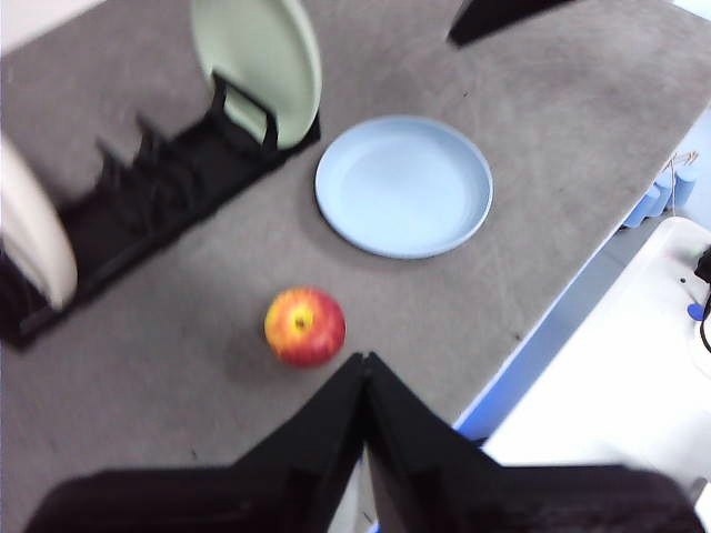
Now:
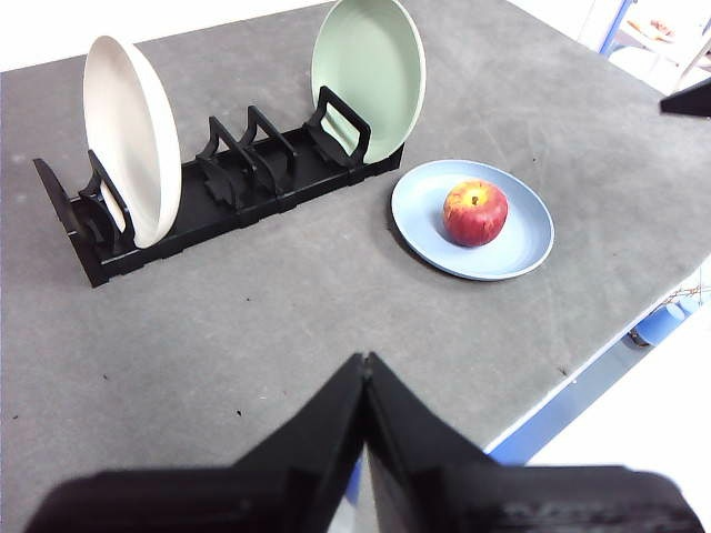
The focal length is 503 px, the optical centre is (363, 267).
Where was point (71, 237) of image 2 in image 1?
out of view
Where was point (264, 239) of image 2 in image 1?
[190, 258]
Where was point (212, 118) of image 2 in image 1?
[99, 141]
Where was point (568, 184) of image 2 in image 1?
[505, 116]
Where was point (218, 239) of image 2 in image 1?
[140, 269]
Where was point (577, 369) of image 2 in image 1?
[531, 328]
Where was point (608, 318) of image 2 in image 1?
[558, 265]
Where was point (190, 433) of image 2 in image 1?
hidden
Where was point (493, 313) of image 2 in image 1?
[440, 287]
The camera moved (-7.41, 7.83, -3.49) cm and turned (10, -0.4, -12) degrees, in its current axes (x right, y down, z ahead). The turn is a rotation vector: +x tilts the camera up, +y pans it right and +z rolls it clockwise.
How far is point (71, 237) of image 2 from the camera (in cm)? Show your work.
Same point in image 1: out of view, so can't triangulate
Estimated depth ≈ 47.3 cm
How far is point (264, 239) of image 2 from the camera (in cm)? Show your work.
Same point in image 1: (190, 258)
Lens distortion: small
Without the rotation = (190, 258) rotated by (-10, 0.4, 12) degrees = (189, 310)
Shift in x = 189 - 264 = -75 px
Pixels from centre = 189 - 363 = -174 px
Depth = (focal length * move right - pixels from centre * move ahead) / shift = (503 * (-7.41) - (-174) * (-3.49)) / (-75) = (-3727.23 - 607.26) / (-75) = -4334.49 / (-75) = 57.8 cm
